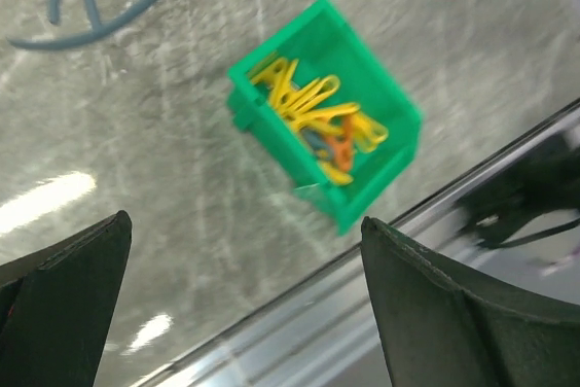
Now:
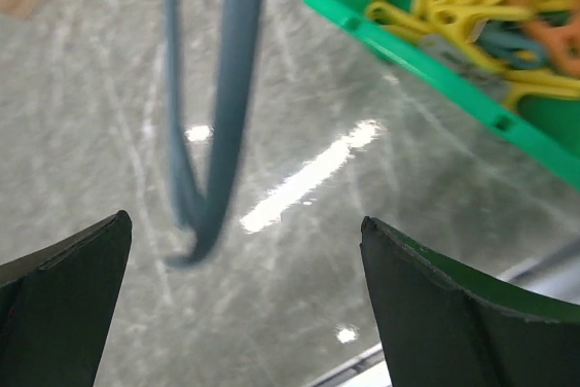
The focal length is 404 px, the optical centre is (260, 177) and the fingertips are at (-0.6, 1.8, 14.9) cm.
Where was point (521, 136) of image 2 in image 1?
[335, 194]
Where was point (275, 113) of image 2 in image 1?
[144, 142]
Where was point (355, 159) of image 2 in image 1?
[205, 193]
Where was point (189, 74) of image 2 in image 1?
[59, 79]
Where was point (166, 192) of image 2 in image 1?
out of view
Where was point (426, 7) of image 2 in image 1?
[275, 106]
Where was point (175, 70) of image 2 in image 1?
[41, 69]
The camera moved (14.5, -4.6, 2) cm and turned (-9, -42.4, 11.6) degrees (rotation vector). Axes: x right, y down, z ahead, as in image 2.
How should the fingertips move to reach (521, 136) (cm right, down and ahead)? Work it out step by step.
Match in image 1: (335, 194)
Lens distortion: small
Corrected for the turn = (335, 194) rotated by (9, 42.4, -11.6) degrees = (791, 46)
Shift in x = 791 - 521 = 270 px
Pixels from centre = 791 - 260 = 531 px
Depth = (focal length · move right - pixels from centre · move ahead) / shift = (404 · 14.5 - 531 · 2) / 270 = (5858 - 1062) / 270 = 4796 / 270 = 17.8 cm
Right of the camera ≈ 11.7 cm
Down from the camera ≈ -1.8 cm
Offset = (right, down, depth) - fingertips = (11.7, -1.8, 17.8) - (-0.6, 1.8, 14.9) = (12.3, -3.6, 2.9) cm
If I closed now, would that point be between the fingertips? no
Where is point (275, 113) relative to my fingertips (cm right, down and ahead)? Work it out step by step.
Match in image 1: (144, 142)
Lens distortion: small
Corrected for the turn = (144, 142) rotated by (9, 42.4, -11.6) degrees = (447, 63)
Shift in x = 447 - 275 = 172 px
Pixels from centre = 447 - 260 = 187 px
Depth = (focal length · move right - pixels from centre · move ahead) / shift = (404 · 14.5 - 187 · 2) / 172 = (5858 - 374) / 172 = 5484 / 172 = 31.9 cm
Right of the camera = (x - centre x) · depth / focal length = (275 - 260) · 31.9 / 404 = 1.2 cm
Down from the camera = (y - centre y) · depth / focal length = (113 - 177) · 31.9 / 404 = -5.1 cm
Offset = (right, down, depth) - fingertips = (1.2, -5.1, 31.9) - (-0.6, 1.8, 14.9) = (1.8, -6.9, 17.0) cm
If I closed now, would that point be between the fingertips? no
